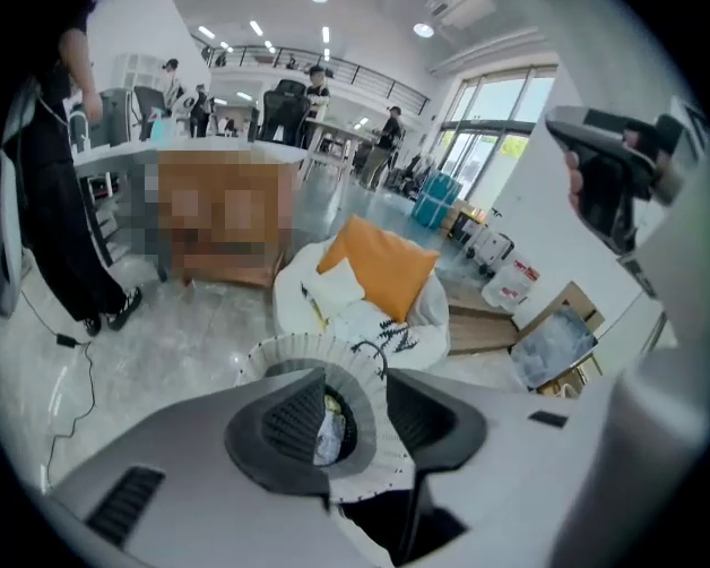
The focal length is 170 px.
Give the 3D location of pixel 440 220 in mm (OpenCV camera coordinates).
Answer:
(1513, -1139, 2753)

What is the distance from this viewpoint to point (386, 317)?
803 mm

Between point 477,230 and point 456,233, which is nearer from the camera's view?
point 477,230

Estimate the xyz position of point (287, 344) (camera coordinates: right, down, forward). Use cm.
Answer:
(-19.1, 17.2, 45.2)

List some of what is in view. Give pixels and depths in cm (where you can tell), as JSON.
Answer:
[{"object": "clothes", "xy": [330, 433]}, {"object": "basket", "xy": [291, 352], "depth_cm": 46.6}]

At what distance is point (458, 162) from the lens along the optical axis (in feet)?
11.449

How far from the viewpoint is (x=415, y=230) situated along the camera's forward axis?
2324mm

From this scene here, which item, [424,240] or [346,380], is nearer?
[346,380]

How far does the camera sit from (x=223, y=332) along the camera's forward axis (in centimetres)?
72.8

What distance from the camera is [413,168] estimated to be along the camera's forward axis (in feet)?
15.193

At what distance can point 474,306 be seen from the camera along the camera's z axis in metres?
1.447

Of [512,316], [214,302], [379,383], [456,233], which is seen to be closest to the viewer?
[379,383]

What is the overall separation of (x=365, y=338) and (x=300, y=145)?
2268mm

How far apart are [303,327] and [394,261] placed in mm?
511

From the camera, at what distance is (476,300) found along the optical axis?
1561 mm

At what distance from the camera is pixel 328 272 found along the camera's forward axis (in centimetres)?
78.7

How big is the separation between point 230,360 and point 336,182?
3236mm

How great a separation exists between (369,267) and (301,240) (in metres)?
0.566
